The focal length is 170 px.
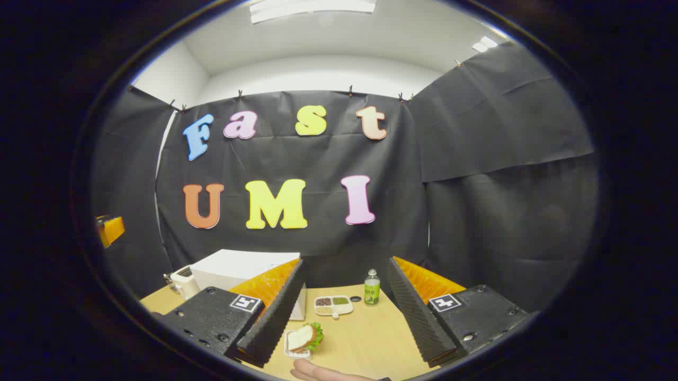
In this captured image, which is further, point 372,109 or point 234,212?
point 372,109

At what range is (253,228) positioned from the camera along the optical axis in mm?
810

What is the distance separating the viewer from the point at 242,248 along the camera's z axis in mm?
779

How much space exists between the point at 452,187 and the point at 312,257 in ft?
2.836

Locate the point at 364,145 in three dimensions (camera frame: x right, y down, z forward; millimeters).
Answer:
(150, -328, 969)

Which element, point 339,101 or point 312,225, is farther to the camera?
point 339,101

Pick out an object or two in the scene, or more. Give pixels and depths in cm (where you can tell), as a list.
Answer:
- green bottle (372, 288): 53.0 cm
- divided plate (333, 305): 54.8 cm
- sandwich (304, 337)

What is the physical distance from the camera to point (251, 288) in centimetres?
8.2

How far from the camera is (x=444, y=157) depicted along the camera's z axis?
78.7 cm

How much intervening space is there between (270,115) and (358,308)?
124.3 centimetres

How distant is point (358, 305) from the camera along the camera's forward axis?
549 mm

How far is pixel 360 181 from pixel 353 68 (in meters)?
1.384

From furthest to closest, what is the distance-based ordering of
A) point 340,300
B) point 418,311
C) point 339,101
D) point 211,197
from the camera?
point 339,101, point 211,197, point 340,300, point 418,311

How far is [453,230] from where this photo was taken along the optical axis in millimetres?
730

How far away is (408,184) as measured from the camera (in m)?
0.974

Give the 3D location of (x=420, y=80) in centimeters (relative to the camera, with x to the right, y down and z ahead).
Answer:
(88.0, -139.4, 126.1)

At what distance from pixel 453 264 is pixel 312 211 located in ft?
2.811

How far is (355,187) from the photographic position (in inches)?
35.86
